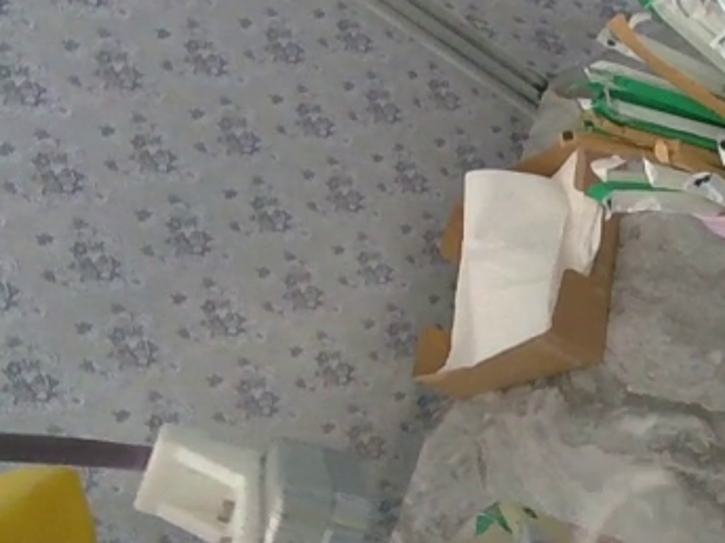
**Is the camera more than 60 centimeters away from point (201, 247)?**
Yes.

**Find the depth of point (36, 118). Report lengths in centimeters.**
Roughly 79.2 centimeters.

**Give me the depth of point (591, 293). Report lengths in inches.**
About 26.7 inches from the camera.

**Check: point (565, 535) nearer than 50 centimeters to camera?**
Yes.

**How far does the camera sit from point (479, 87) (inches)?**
It's about 39.4 inches away.

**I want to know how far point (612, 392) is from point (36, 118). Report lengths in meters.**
Roughly 0.567 meters.

